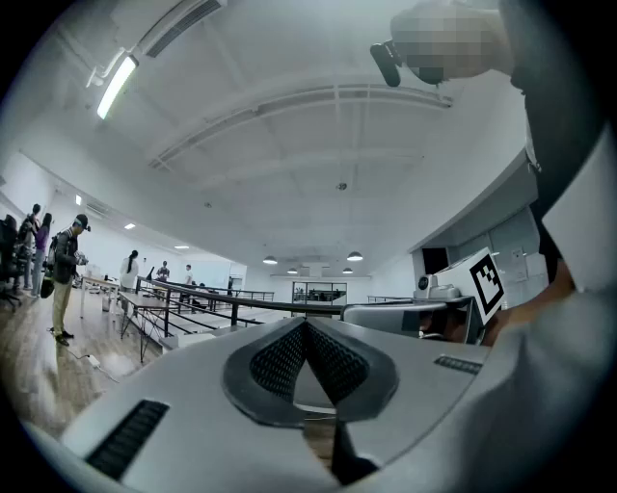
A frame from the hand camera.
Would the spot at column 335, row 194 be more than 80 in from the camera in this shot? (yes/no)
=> yes
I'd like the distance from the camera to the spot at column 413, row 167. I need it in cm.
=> approx. 248.0 cm
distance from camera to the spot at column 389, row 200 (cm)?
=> approx. 355.6 cm
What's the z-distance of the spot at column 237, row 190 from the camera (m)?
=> approx. 3.447 m
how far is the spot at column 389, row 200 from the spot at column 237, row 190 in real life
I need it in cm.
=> approx. 406.7 cm
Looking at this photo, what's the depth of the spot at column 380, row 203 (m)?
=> approx. 3.712 m
